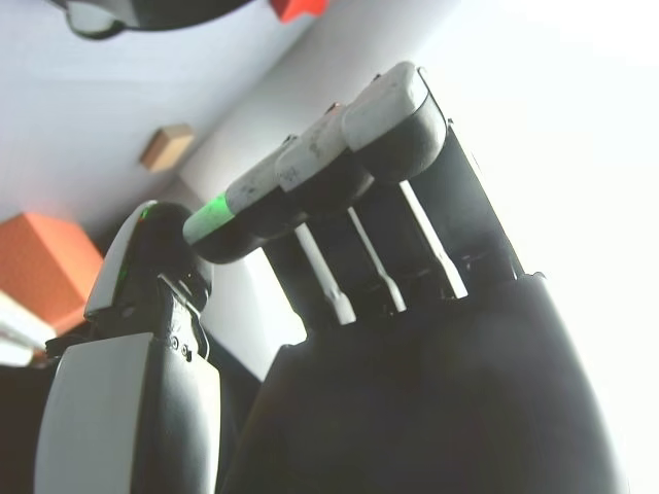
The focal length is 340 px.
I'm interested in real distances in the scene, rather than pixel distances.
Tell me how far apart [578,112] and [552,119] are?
0.026 metres

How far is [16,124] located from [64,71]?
0.179 ft

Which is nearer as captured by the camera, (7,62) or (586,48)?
(7,62)

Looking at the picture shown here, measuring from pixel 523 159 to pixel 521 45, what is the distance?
12.1 cm

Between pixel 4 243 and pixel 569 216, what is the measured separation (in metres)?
0.622

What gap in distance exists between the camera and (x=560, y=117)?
37.9cm

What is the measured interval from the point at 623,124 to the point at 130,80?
1.586 ft

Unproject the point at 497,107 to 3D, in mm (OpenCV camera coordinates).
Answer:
(170, -182, 397)

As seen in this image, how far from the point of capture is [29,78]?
0.692 feet

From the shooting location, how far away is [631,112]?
1.162 feet

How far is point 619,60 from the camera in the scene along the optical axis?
0.341 meters

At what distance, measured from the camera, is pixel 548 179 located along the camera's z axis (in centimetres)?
40.5

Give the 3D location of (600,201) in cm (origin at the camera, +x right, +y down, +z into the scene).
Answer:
(29.1, -7.2, 39.4)

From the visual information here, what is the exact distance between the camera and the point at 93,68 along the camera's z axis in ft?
0.790

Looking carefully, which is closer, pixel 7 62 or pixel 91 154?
pixel 7 62

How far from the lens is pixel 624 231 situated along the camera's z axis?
0.397 m

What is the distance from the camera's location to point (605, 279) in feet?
1.384

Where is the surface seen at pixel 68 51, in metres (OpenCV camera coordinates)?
(-0.186, -0.138, 0.216)

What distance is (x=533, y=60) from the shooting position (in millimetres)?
367

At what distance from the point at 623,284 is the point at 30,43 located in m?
0.592
